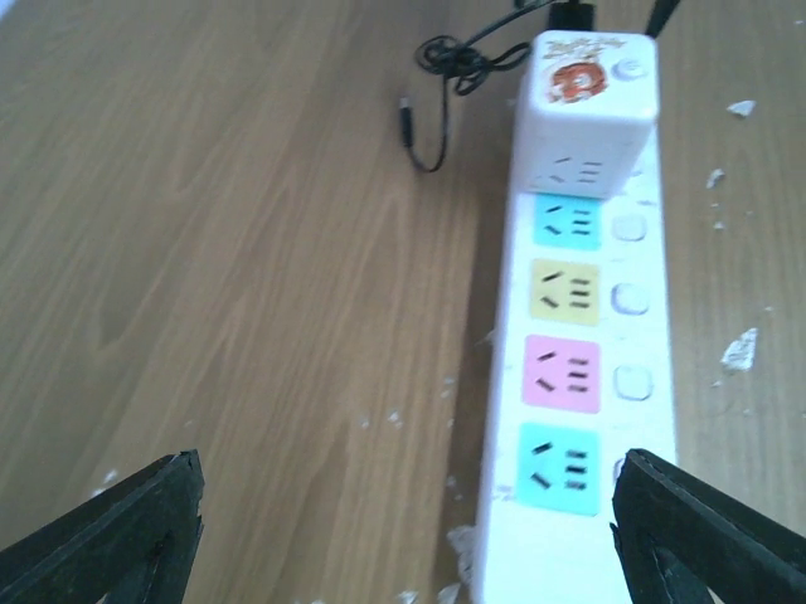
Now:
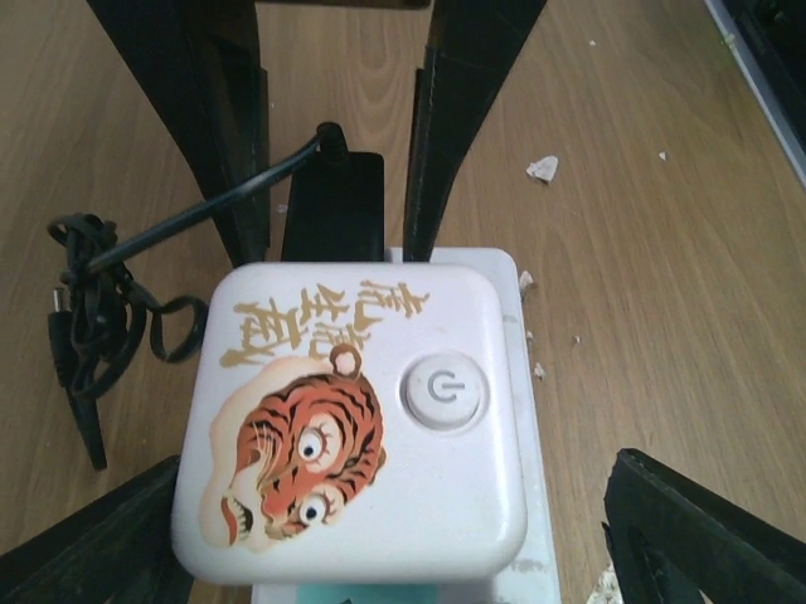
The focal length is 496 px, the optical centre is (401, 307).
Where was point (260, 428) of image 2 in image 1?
moved
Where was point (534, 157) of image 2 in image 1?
[736, 100]
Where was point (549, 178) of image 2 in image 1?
[745, 114]
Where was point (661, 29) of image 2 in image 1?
out of view
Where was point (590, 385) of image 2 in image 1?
[753, 238]
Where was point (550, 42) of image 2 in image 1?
[764, 19]
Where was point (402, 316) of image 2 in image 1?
moved
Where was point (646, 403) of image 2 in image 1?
[791, 254]
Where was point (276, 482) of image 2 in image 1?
moved
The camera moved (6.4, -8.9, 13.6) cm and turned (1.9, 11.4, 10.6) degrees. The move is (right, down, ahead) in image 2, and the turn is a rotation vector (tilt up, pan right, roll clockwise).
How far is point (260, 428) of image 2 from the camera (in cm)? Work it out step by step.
Match in image 1: it moved, so can't triangulate
Estimated depth: about 8.1 cm
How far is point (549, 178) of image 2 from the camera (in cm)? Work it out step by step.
Match in image 1: (745, 114)
Lens distortion: small
Without the rotation = (745, 114) rotated by (-1.9, -11.4, -10.6) degrees = (579, 106)
Parallax in y = 106 - 178 = -72 px
Pixels from centre = 106 - 307 = -201 px
Depth = (focal length * move down - pixels from centre * move ahead) / parallax = (496 * (-8.9) - (-201) * 13.6) / (-72) = (-4414.4 - (-2733.6)) / (-72) = -1680.8 / (-72) = 23.3 cm
